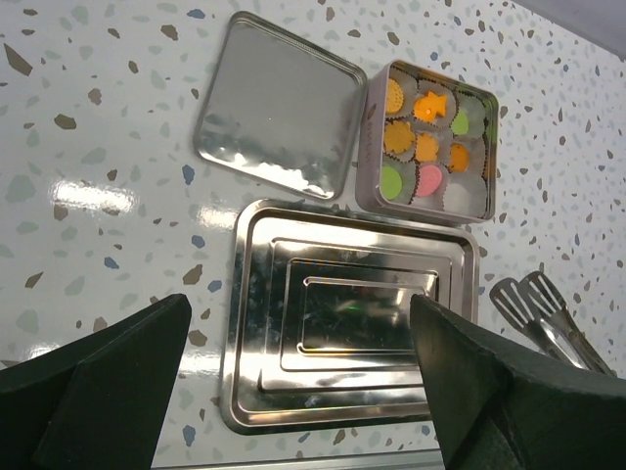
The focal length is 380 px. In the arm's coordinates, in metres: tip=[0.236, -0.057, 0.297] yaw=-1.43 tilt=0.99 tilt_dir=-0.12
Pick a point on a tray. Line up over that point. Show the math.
Tray: pixel (320, 352)
Spot straight below the gripper: (211, 284)
Gap right in the image ≈ 0.128 m
Gap up in the image ≈ -0.082 m
Image right, in the arm's axes = (cos(yaw), sin(yaw)) = (cos(-1.43), sin(-1.43)) = (0.140, -0.990)
Image up, in the arm's axes = (-sin(yaw), cos(yaw)) = (0.990, 0.140)
Move = gap right × image right + gap up × image up = 0.128 × (0.140, -0.990) + (-0.082) × (0.990, 0.140) = (-0.063, -0.138) m
New position = tip + move = (0.236, -0.057) + (-0.063, -0.138) = (0.173, -0.195) m
Distance to move = √((-0.063)² + (-0.138)²) = 0.152 m
Already lined up (within 0.02 m)? 0.152 ≥ 0.02, so no
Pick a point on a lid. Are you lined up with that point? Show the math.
Lid: pixel (279, 122)
Spot straight below the gripper: (211, 284)
Gap right in the image ≈ 0.072 m
Gap up in the image ≈ 0.191 m
Image right, in the arm's axes = (cos(yaw), sin(yaw)) = (cos(-1.43), sin(-1.43)) = (0.140, -0.990)
Image up, in the arm's axes = (-sin(yaw), cos(yaw)) = (0.990, 0.140)
Move = gap right × image right + gap up × image up = 0.072 × (0.140, -0.990) + 0.191 × (0.990, 0.140) = (0.199, -0.045) m
New position = tip + move = (0.236, -0.057) + (0.199, -0.045) = (0.435, -0.102) m
Distance to move = √(0.199² + (-0.045)²) = 0.204 m
Lined up (within 0.02 m)? 0.204 ≥ 0.02, so no
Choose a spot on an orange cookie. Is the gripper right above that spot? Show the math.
Orange cookie: pixel (398, 137)
Spot straight below the gripper: (211, 284)
Gap right in the image ≈ 0.222 m
Gap up in the image ≈ 0.185 m
Image right, in the arm's axes = (cos(yaw), sin(yaw)) = (cos(-1.43), sin(-1.43)) = (0.140, -0.990)
Image up, in the arm's axes = (-sin(yaw), cos(yaw)) = (0.990, 0.140)
Move = gap right × image right + gap up × image up = 0.222 × (0.140, -0.990) + 0.185 × (0.990, 0.140) = (0.214, -0.194) m
New position = tip + move = (0.236, -0.057) + (0.214, -0.194) = (0.450, -0.251) m
Distance to move = √(0.214² + (-0.194)²) = 0.289 m
Lined up (within 0.02 m)? 0.289 ≥ 0.02, so no
